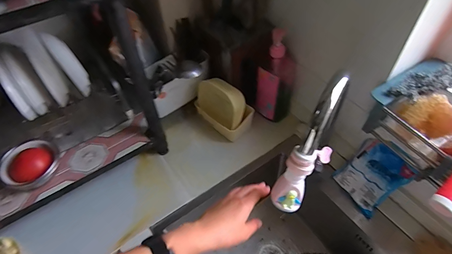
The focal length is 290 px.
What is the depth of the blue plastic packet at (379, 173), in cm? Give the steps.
Endpoints: (350, 197), (397, 154)
Physical size ~ 14.2 cm
Apparent size = sqrt((397 - 350)**2 + (197 - 154)**2) = 64 px
Distance = focal length * physical size / apparent size = 290 * 14.2 / 64 = 64.3 cm
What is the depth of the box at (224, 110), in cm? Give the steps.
Endpoints: (199, 83), (247, 129)
Physical size ~ 17.7 cm
Apparent size = sqrt((247 - 199)**2 + (129 - 83)**2) = 66 px
Distance = focal length * physical size / apparent size = 290 * 17.7 / 66 = 77.8 cm
